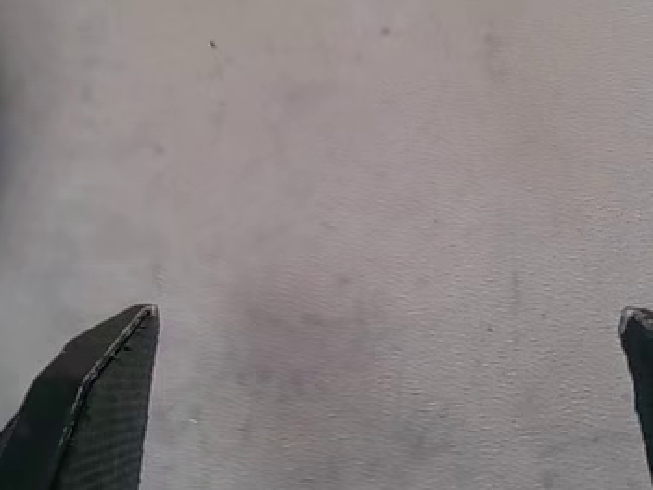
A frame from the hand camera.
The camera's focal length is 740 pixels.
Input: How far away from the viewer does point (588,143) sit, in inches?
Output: Seen from the camera, point (588,143) lies at a depth of 5.8 in.
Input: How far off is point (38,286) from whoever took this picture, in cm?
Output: The camera sees point (38,286) at a depth of 15.7 cm.
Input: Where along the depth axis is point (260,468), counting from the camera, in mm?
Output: The distance between the lens and point (260,468) is 139 mm.
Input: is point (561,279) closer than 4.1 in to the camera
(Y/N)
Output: N.
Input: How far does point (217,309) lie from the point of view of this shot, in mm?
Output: From the lens, point (217,309) is about 150 mm away.
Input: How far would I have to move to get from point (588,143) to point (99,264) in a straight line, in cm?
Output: distance from point (588,143) to point (99,264) is roughly 10.5 cm
